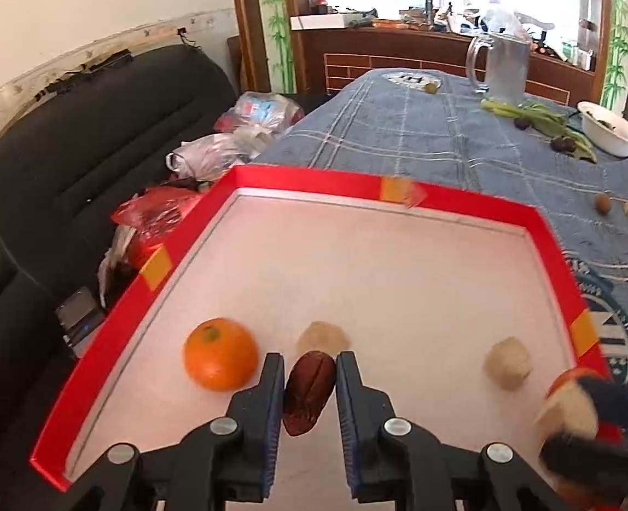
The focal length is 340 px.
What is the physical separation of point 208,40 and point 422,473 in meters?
1.746

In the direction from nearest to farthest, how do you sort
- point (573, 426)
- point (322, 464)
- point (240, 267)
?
point (573, 426)
point (322, 464)
point (240, 267)

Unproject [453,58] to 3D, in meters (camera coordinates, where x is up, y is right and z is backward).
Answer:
(0.717, 0.502, -0.989)

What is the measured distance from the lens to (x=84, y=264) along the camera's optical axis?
66.9 cm

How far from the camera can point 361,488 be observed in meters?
0.062

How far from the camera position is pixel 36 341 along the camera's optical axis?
0.545 m

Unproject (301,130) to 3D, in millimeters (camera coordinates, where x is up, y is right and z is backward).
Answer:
(156, -15, -400)

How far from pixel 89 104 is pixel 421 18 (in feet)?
3.927

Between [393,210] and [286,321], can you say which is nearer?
[286,321]

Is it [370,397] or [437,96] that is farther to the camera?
[437,96]

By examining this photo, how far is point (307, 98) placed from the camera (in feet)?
3.981

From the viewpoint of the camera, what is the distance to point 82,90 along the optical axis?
72.9 cm

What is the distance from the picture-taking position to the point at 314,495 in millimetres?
112

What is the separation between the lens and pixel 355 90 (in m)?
0.555

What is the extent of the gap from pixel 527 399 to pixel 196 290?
203mm

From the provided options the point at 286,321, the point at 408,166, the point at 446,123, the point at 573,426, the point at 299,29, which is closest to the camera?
the point at 573,426

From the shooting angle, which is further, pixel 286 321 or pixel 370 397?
pixel 286 321

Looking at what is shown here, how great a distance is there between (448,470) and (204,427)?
0.061 meters

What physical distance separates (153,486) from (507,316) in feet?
0.665

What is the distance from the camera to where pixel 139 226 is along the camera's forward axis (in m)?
0.650

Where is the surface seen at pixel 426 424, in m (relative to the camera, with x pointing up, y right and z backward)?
(-0.076, 0.052, -0.134)

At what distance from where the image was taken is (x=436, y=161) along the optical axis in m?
0.348

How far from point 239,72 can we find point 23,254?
138.6 centimetres
